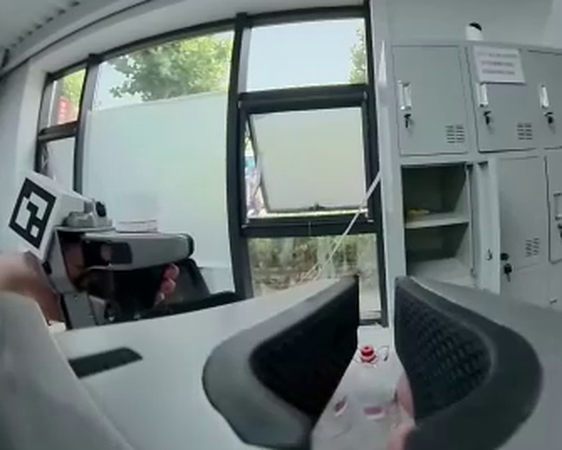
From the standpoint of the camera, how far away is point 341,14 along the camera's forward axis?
1376 millimetres

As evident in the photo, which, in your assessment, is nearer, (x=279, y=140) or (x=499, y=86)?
(x=499, y=86)

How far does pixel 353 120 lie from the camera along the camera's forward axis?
1530 millimetres

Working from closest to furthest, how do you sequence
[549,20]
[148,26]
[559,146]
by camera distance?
[559,146] < [549,20] < [148,26]

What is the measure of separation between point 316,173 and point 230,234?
69.9 cm

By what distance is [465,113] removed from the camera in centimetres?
65.8

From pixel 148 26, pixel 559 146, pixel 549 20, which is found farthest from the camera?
pixel 148 26

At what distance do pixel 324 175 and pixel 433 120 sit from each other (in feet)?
3.260

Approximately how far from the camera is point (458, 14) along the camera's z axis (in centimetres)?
88.3

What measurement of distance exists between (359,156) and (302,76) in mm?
709

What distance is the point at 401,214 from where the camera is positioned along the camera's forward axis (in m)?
0.801

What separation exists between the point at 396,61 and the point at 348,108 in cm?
83.7

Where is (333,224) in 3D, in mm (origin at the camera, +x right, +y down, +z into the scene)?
(321, 1, 1615)

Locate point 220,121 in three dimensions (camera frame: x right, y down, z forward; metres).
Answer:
(-0.465, -0.710, 1.796)

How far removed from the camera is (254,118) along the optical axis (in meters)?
1.747

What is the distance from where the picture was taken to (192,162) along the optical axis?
192.7 cm

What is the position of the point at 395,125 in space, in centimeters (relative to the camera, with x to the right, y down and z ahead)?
(37.7, -33.2, 75.2)

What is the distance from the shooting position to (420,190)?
3.675 ft

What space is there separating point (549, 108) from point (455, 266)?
0.776 metres

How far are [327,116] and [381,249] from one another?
948 mm

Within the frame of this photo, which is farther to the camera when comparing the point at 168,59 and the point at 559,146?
the point at 168,59

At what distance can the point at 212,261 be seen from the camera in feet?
6.623
